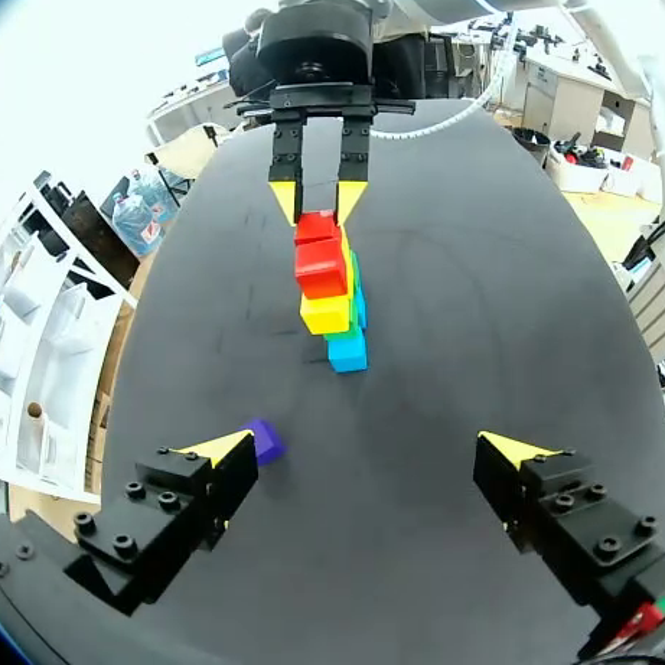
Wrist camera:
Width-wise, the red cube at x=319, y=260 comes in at 1.4 inches.
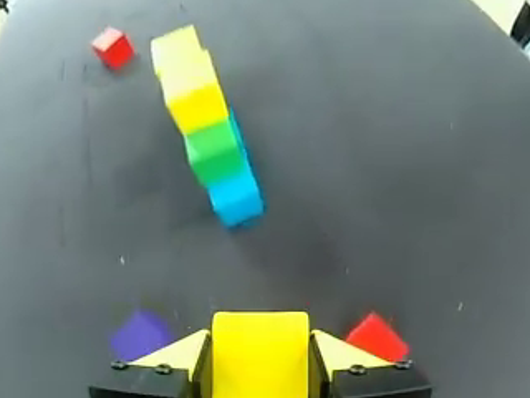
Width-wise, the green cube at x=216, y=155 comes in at 1.2 inches.
